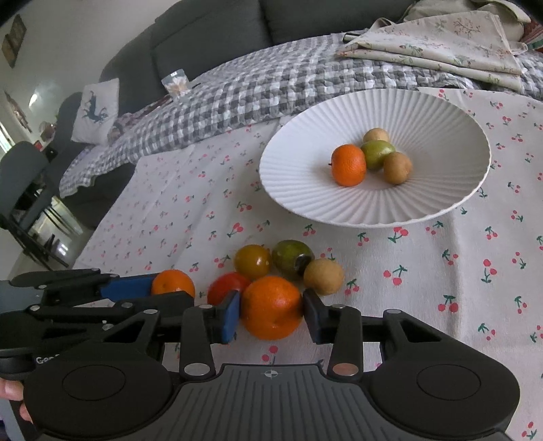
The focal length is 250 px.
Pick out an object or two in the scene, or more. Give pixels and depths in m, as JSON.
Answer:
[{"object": "cherry cloth", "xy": [441, 271], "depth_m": 0.141}, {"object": "bigger orange", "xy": [272, 307], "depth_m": 0.121}, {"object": "white ribbed plate", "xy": [305, 190], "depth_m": 0.208}]

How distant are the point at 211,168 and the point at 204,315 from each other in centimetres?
30.9

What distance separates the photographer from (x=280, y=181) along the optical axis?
0.215 meters

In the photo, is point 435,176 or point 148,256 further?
point 148,256

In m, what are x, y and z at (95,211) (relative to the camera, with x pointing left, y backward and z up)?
(0.813, -0.957, 0.107)

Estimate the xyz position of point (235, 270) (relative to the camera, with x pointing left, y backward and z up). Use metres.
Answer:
(0.030, -0.203, -0.029)

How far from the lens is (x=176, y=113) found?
475 millimetres

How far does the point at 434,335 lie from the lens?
0.065 metres

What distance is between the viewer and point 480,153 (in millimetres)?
141

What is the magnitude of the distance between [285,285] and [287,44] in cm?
80.1

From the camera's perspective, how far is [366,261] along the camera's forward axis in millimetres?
172

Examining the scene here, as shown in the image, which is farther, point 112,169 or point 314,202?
point 112,169

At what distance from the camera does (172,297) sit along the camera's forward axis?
150mm

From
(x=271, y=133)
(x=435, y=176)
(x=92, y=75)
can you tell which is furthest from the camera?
(x=92, y=75)

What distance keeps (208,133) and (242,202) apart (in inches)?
9.36

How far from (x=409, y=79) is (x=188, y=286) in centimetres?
36.4

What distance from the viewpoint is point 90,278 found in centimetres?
15.8

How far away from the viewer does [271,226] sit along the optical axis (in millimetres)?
236
